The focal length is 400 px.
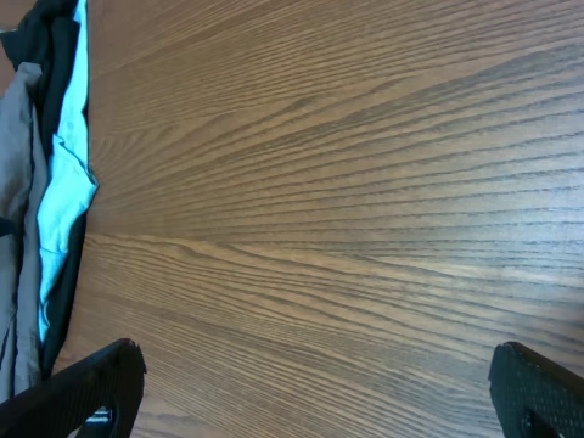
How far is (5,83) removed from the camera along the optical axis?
0.86 m

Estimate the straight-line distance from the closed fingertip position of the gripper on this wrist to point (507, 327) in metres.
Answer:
0.16

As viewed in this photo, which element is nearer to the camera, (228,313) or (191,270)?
(228,313)

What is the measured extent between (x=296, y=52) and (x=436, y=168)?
15.8 cm

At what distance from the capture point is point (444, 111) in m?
0.24

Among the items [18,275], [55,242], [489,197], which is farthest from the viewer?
[18,275]

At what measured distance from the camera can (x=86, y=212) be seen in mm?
542

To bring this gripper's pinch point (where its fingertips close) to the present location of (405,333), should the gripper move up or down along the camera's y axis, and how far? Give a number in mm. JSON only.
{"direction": "down", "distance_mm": 39}

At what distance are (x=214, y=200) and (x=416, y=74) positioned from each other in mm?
211

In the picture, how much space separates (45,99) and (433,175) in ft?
1.99

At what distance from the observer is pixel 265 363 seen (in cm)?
32.0

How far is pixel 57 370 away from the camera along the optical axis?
0.57 metres

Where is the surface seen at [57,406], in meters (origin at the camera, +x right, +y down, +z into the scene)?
(-0.039, 0.031, 0.067)

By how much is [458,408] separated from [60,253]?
0.53 m

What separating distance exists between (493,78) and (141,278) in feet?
1.28

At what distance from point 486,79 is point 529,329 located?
0.14 metres

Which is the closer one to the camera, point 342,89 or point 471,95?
point 471,95

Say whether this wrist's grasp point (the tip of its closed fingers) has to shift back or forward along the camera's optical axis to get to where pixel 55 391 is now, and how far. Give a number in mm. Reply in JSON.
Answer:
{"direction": "back", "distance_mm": 26}

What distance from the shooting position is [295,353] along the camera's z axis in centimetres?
30.2

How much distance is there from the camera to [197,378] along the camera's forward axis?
0.37 metres

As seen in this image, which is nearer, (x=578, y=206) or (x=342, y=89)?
(x=578, y=206)

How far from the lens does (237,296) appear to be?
0.35 meters

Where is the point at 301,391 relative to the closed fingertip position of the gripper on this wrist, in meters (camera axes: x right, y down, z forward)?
(0.001, 0.095, 0.201)

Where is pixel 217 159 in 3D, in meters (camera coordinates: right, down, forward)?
(-0.070, -0.056, 0.376)

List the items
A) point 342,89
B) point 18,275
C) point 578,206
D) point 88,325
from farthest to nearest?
point 18,275 > point 88,325 > point 342,89 > point 578,206

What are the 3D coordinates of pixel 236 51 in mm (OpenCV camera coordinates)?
(-51, -156, 369)

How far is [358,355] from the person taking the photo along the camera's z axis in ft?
0.88
